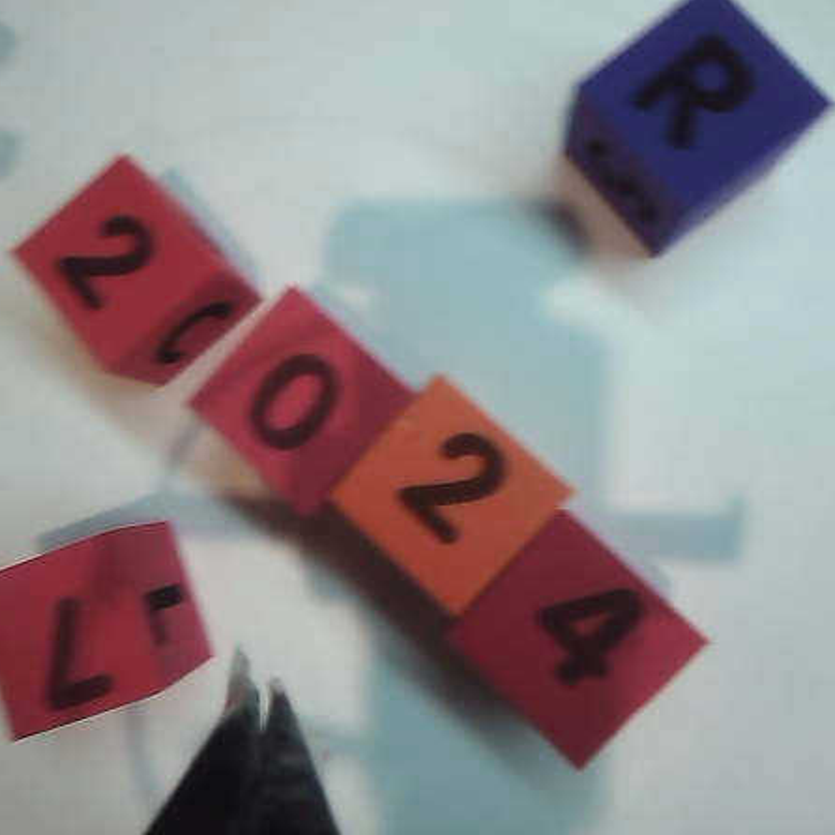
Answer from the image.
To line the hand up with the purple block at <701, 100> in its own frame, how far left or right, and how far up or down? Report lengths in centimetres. Right: 10.7 cm, up: 2.3 cm.
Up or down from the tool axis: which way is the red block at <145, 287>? Down.
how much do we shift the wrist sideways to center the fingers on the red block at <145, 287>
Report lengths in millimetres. Left: 55 mm.
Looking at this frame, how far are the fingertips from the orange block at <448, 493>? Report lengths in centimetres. 15.3 cm.
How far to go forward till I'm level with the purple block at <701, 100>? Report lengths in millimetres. 189 mm.
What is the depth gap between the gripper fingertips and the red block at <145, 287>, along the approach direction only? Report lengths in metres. 0.177 m.
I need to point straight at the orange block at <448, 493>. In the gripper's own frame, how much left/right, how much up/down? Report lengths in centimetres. Right: 3.7 cm, down: 7.3 cm.
